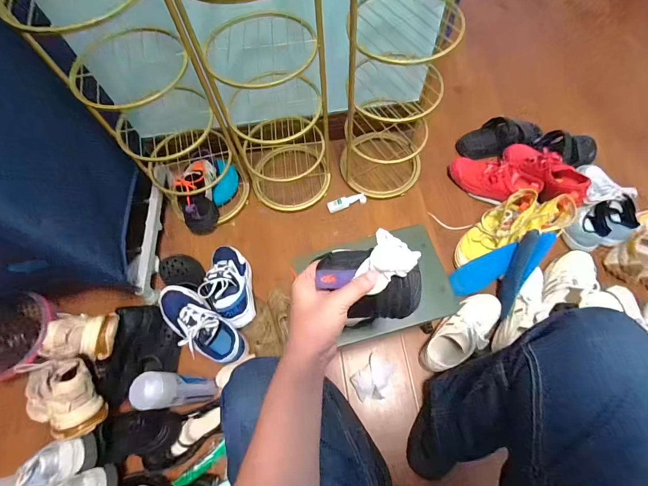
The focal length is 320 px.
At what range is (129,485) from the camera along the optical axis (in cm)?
71.2

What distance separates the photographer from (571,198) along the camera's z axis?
0.852 m

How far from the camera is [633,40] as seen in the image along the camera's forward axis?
1.163 m

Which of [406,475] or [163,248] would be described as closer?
[406,475]

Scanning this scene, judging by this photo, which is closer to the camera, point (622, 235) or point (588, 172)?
point (622, 235)

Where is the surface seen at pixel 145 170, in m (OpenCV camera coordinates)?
(-0.483, -0.197, 0.870)

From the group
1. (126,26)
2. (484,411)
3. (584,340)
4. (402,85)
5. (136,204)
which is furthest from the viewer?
(136,204)

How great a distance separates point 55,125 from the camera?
656mm

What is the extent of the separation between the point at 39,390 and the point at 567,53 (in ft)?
6.578

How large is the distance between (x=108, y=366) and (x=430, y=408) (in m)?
0.751

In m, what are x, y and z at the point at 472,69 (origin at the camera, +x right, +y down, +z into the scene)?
(0.552, -0.644, 1.193)

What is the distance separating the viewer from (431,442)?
69.1 centimetres

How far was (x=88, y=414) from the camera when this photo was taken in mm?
699

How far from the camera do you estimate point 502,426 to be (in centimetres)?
48.3

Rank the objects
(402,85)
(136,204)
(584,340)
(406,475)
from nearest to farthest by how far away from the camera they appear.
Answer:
(584,340) < (406,475) < (402,85) < (136,204)

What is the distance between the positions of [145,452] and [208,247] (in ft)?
1.721

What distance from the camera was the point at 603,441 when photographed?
37.5 centimetres

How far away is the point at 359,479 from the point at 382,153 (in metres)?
0.789

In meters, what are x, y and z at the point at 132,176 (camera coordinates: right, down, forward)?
(-0.510, -0.178, 0.858)

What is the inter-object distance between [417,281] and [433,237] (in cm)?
61.3

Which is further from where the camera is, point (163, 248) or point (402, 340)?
point (163, 248)

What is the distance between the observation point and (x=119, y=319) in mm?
744

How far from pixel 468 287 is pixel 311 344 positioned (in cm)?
67.4
